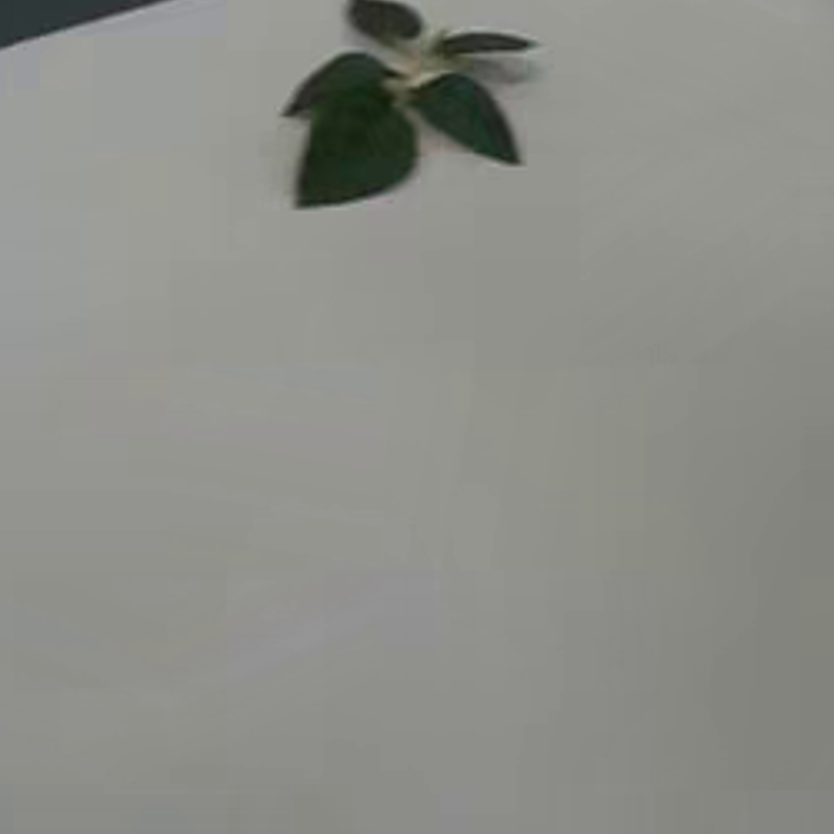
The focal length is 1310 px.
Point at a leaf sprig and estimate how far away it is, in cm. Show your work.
Pixel: (358, 125)
Opposite edges: (291, 101), (495, 101)
Size in pixels = 495 − 291 = 204 px
True size ≈ 8.5 cm
Distance = focal length × true size / size in pixels = 1310 × 8.5 / 204 = 54.6 cm
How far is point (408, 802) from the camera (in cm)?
32.7
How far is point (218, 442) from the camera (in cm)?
39.6
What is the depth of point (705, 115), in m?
0.613
